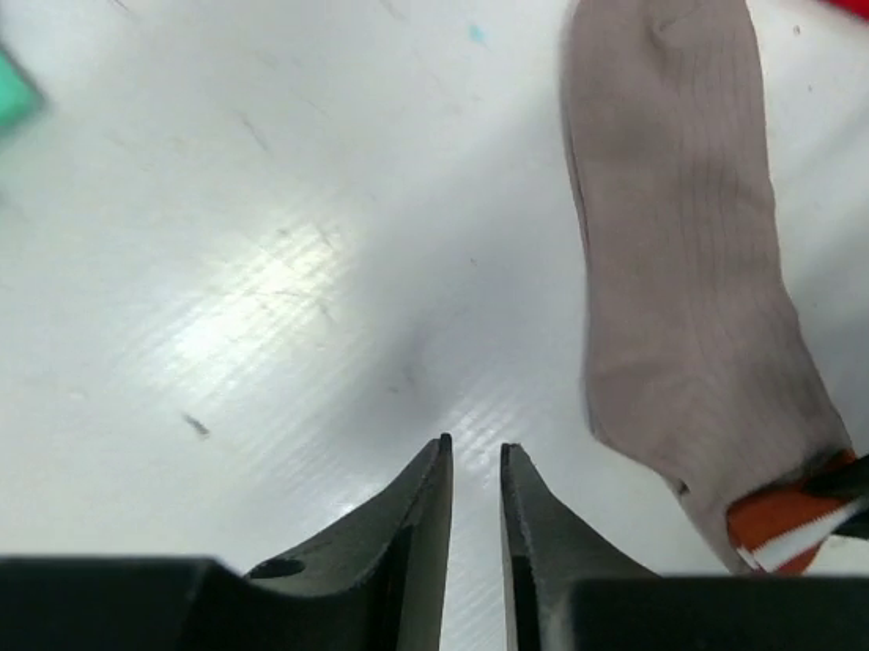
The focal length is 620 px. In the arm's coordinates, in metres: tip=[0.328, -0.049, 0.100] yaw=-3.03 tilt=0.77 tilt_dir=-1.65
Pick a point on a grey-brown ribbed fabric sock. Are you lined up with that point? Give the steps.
Grey-brown ribbed fabric sock: pixel (702, 381)
Where the gripper would land if it went straight down: (443, 396)
Offset right in the image ≈ 0.110 m
Offset up in the image ≈ 0.005 m
Image right, in the arm's axes = (cos(yaw), sin(yaw)) = (cos(-3.03), sin(-3.03)) = (-0.994, -0.111)
Image up, in the arm's axes = (-sin(yaw), cos(yaw)) = (0.111, -0.994)
Move = offset right * image right + offset up * image up = 0.110 * (-0.994, -0.111) + 0.005 * (0.111, -0.994) = (-0.109, -0.017) m
Goal = tip + move = (0.328, -0.049) + (-0.109, -0.017) = (0.219, -0.066) m
Length of the move = sqrt((-0.109)^2 + (-0.017)^2) = 0.110 m
Lined up (within 0.02 m)? 0.110 >= 0.02, so no
